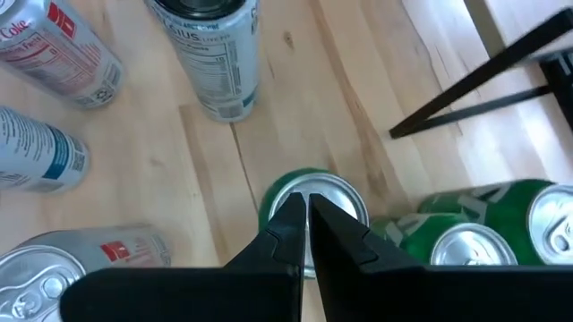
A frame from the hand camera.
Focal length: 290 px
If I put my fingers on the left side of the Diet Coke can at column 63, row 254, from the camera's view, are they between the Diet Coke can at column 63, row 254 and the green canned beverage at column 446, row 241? no
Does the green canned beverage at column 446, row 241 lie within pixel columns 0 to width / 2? no
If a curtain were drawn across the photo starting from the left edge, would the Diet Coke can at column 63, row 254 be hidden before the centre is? yes
